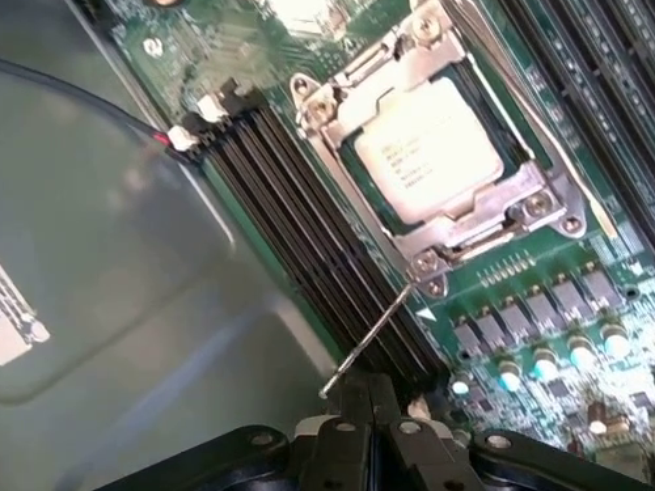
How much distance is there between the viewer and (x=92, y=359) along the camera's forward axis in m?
0.158

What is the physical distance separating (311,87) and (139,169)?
7.7 cm

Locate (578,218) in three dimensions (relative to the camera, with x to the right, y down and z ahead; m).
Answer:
(0.086, -0.009, 0.177)

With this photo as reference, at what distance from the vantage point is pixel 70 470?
5.50 inches

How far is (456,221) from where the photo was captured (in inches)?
7.37

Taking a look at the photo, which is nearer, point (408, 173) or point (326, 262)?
point (408, 173)

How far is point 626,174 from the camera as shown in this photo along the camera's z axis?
0.164 metres

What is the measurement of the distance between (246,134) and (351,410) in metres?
0.130

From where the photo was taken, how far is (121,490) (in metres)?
0.085

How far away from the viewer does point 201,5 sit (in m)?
0.204

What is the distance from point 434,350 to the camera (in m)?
0.220

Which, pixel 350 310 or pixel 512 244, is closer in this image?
pixel 512 244

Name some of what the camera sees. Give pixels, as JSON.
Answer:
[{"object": "thin wire lever", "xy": [380, 322]}]

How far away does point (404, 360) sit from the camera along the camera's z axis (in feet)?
0.739

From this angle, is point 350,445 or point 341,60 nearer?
point 350,445

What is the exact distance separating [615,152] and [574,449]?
0.409 ft

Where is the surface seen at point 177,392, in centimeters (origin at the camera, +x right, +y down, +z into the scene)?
(-5.2, 5.1, 17.7)
